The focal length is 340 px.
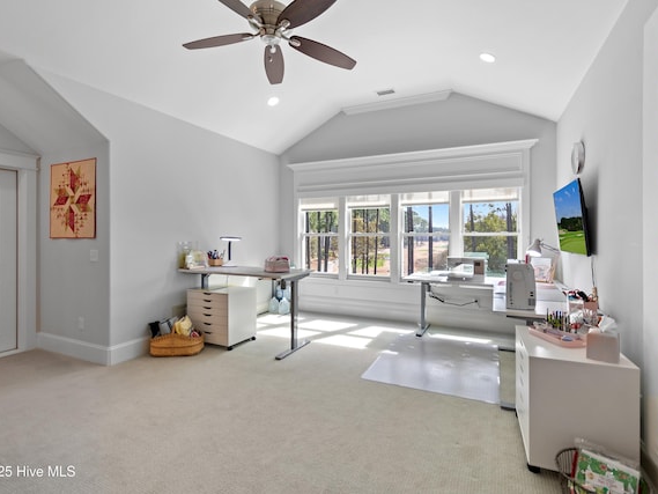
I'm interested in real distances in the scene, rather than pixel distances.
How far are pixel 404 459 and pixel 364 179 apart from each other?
157 inches

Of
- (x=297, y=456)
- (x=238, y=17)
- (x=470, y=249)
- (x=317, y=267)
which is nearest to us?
(x=297, y=456)

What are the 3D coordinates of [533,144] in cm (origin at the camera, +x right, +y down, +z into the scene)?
(255, -128, 416)

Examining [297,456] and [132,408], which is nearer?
[297,456]

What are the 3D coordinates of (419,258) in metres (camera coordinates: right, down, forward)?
(1.35, 0.17, 5.05)

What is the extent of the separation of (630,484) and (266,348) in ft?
10.3

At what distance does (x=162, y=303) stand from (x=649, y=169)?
14.1 ft

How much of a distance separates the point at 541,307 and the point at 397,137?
3244 mm

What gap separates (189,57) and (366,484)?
3.72 m

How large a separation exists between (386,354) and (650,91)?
9.62 feet

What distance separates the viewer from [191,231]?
14.0 ft

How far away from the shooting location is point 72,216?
12.0ft

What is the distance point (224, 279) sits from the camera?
15.9 feet

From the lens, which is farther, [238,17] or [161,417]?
[238,17]

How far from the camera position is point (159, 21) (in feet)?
9.22

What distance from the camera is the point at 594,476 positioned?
4.93 feet

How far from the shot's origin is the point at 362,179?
17.2 ft

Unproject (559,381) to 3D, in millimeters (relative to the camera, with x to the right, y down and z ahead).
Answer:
(1181, 687, 1711)

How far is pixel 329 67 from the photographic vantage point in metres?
3.97

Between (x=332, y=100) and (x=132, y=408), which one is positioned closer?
(x=132, y=408)

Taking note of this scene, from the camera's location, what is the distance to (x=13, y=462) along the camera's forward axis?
6.46ft

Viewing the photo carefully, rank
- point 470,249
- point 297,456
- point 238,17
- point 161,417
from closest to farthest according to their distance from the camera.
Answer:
point 297,456
point 161,417
point 238,17
point 470,249

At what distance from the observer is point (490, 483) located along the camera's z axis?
1.72m
